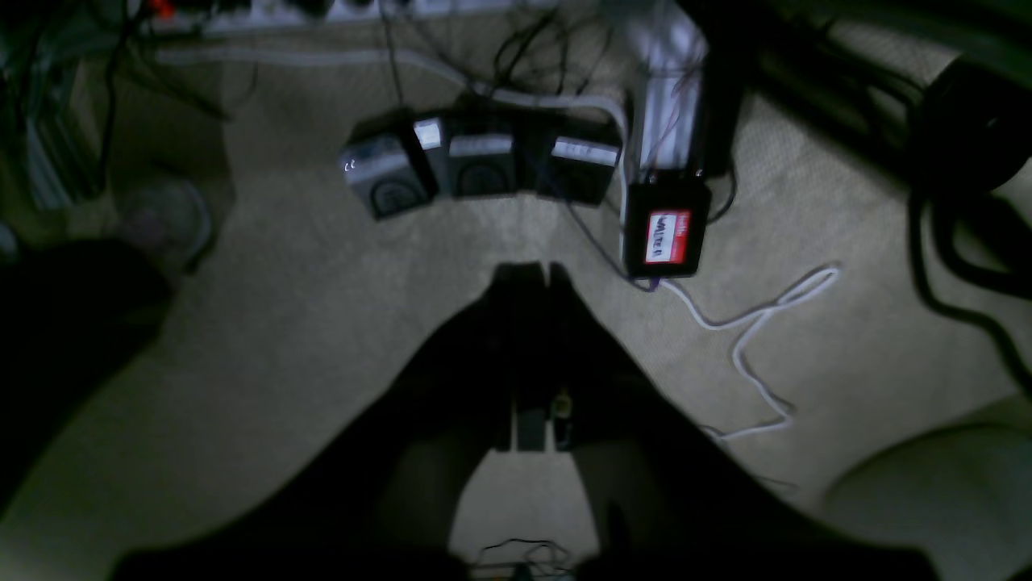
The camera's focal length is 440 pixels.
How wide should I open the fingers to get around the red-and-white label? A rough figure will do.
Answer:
51 millimeters.
